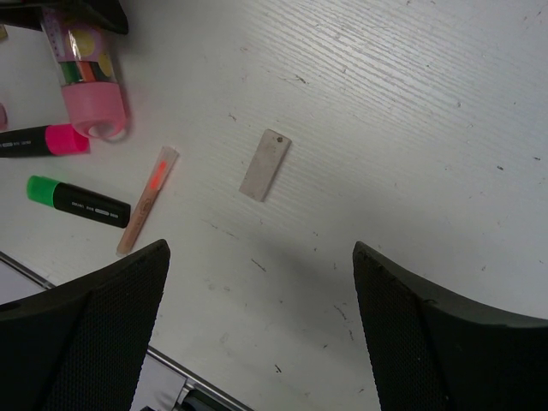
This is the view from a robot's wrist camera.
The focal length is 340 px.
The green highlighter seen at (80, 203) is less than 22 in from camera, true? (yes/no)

Yes.

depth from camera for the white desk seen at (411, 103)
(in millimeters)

The white desk seen at (411, 103) sits about 233 mm away.

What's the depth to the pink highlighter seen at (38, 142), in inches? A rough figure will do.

Roughly 12 in from the viewpoint.

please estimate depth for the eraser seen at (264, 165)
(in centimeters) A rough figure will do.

About 26 cm.

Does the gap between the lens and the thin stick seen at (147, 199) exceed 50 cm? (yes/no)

No.

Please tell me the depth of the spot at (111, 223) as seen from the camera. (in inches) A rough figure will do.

I'd say 12 in.

